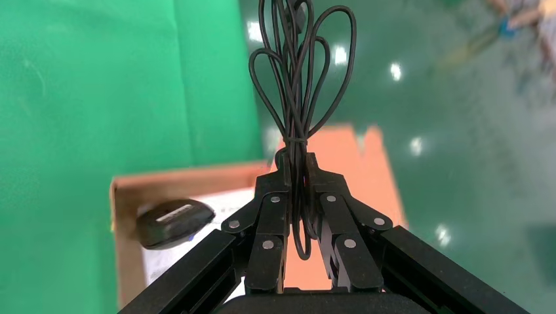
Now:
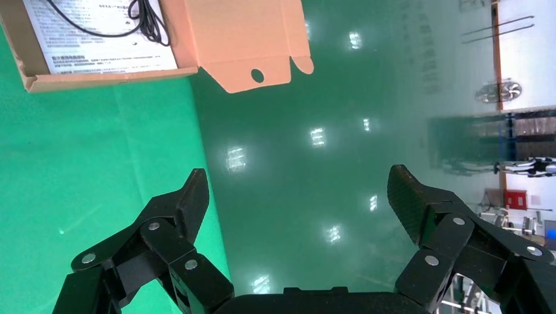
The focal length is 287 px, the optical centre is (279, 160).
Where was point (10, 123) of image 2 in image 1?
out of view
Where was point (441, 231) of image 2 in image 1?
on the gripper
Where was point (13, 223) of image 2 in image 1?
out of view
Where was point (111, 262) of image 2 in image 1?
on the gripper
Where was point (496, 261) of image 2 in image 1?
on the gripper
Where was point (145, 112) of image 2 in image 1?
out of view
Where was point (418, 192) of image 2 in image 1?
on the gripper
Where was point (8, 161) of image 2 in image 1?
out of view
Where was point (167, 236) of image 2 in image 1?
on the gripper
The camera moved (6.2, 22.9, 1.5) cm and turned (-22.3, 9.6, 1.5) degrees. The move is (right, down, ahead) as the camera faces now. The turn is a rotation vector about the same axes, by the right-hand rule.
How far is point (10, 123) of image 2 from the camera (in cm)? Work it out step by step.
Same point in image 1: out of view, so can't triangulate
Depth ≈ 28.5 cm
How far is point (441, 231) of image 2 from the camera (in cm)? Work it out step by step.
Same point in image 1: it moves with the camera, so can't triangulate
Depth ≈ 9.3 cm
